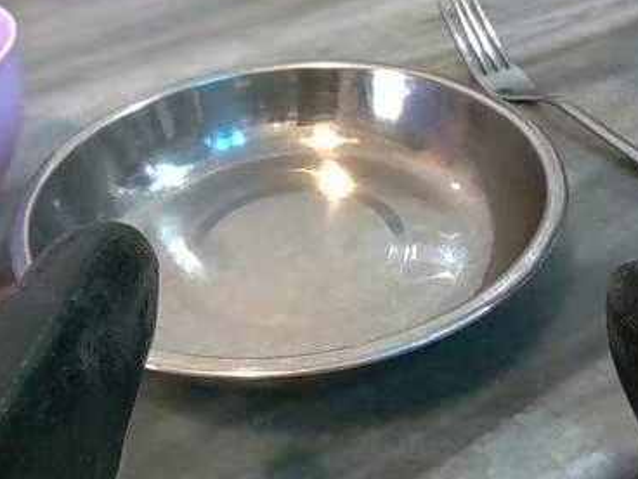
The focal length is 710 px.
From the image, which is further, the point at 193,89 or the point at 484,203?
the point at 193,89

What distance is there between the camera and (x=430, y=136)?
0.24 meters

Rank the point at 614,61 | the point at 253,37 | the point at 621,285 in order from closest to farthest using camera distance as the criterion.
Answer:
the point at 621,285, the point at 614,61, the point at 253,37

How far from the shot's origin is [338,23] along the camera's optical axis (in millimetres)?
386

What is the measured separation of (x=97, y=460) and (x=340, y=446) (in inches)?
3.87

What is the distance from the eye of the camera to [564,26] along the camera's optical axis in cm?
35.8

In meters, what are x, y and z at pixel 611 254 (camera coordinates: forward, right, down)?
(0.214, 0.090, 0.004)

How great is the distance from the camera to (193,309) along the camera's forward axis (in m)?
0.21

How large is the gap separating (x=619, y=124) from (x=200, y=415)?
0.20 m

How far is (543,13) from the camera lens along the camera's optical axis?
376mm

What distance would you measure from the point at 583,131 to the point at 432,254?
10.2cm

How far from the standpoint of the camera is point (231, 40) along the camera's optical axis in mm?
381

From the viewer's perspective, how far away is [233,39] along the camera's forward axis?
0.38 meters

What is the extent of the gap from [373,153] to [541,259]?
9.2 cm

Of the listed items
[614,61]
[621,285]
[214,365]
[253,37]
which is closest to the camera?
[621,285]

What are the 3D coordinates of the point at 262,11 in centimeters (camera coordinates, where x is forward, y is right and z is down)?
(41.2, -3.3, -13.4)

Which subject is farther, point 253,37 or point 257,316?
point 253,37

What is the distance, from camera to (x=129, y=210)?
0.745ft

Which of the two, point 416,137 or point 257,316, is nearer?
point 257,316

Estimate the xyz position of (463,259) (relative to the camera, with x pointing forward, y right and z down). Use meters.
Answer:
(0.209, 0.043, 0.006)

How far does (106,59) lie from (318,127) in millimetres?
171

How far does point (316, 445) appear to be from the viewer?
171 millimetres

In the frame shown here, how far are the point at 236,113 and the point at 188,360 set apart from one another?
0.410ft
